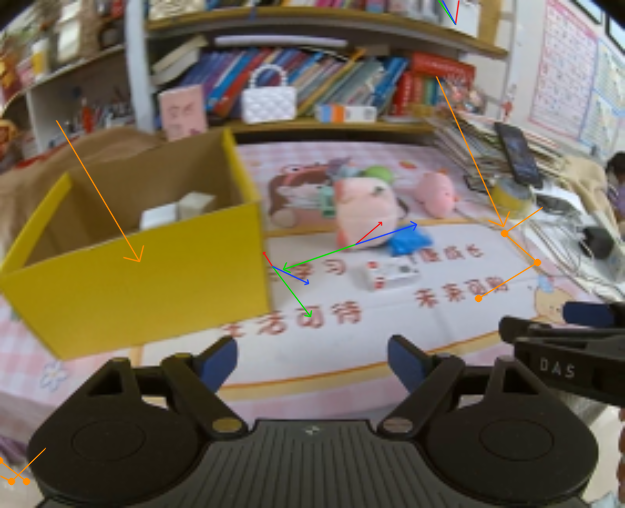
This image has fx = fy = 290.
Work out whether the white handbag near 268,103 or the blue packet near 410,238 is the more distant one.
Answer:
white handbag
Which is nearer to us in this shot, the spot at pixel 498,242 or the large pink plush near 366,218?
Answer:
large pink plush near 366,218
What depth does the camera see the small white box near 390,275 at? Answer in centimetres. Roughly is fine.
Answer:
29
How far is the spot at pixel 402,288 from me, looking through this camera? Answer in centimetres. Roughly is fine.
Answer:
30
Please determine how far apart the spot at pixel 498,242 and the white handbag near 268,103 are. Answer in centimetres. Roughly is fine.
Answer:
54
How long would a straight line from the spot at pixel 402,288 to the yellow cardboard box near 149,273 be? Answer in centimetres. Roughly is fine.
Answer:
24
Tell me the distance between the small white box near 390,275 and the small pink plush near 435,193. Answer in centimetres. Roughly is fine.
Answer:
18
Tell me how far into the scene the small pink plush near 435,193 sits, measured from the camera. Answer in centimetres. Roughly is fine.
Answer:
39
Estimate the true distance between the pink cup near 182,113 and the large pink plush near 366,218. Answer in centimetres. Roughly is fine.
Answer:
40
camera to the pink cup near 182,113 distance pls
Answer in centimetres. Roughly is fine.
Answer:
44
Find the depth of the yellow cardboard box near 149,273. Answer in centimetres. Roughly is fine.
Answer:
19
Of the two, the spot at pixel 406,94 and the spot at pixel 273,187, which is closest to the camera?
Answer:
spot at pixel 273,187
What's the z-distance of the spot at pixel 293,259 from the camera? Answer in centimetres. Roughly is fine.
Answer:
32
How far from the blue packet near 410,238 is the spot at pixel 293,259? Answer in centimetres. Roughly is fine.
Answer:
14
